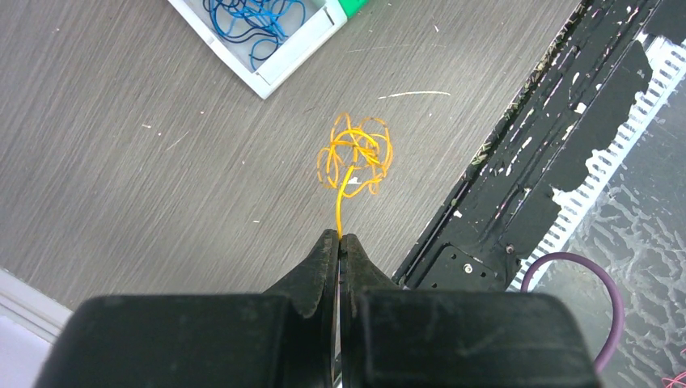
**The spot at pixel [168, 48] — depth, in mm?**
391 mm

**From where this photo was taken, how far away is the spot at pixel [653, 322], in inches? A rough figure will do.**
16 in

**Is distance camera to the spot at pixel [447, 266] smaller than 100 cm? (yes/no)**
yes

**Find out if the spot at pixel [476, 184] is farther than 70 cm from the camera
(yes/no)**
no

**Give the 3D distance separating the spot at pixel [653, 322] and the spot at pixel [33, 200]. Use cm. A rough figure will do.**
74 cm

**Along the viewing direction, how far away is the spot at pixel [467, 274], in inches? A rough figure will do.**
16 in

